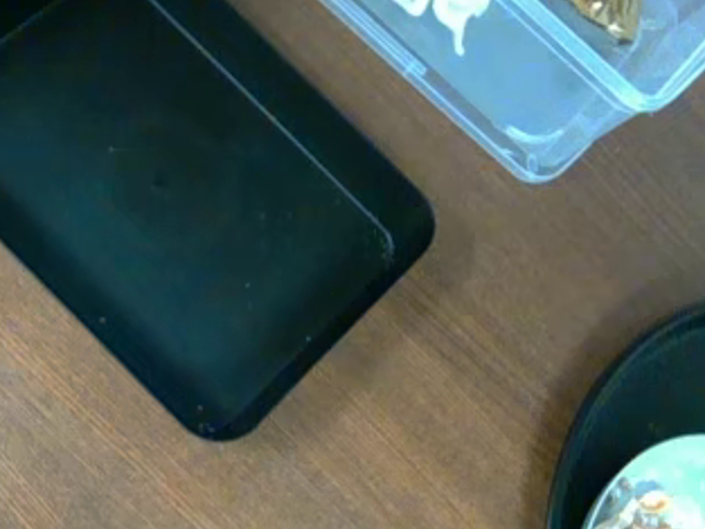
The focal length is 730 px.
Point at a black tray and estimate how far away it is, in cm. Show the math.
Location: (210, 217)
Edges: (31, 272), (262, 41)
Span in pixels = √((262 − 31)² + (272 − 41)²) = 327 px
Physical span ≈ 19.1 cm
Distance = focal length × physical span ÷ span in pixels = 730 × 19.1 ÷ 327 = 42.6 cm
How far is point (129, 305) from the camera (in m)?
0.40
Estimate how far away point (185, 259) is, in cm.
41.3
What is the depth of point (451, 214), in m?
0.45
